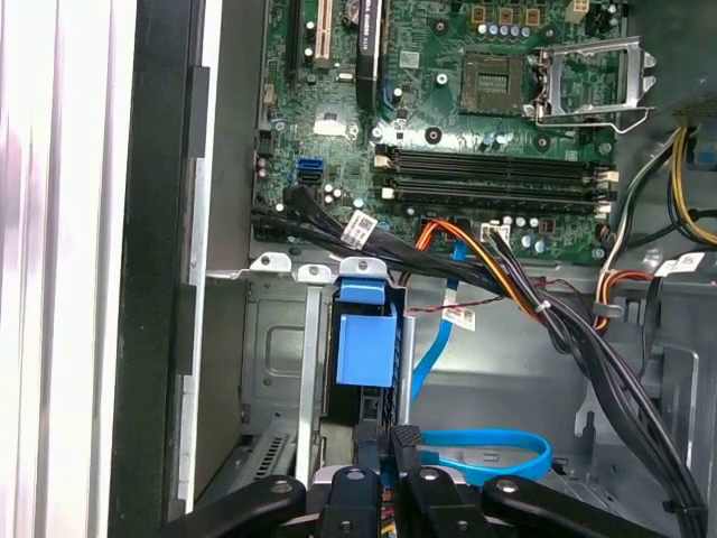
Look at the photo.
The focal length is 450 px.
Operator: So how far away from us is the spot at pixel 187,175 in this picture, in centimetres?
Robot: 15.2cm.
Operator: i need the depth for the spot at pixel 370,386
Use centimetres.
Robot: 16.7cm.
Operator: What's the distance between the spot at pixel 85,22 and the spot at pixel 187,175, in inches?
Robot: 10.7in.
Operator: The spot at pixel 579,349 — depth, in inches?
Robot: 9.5in.
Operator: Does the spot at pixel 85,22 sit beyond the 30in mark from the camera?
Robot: No.
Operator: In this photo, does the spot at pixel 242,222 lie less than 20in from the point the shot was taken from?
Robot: Yes.
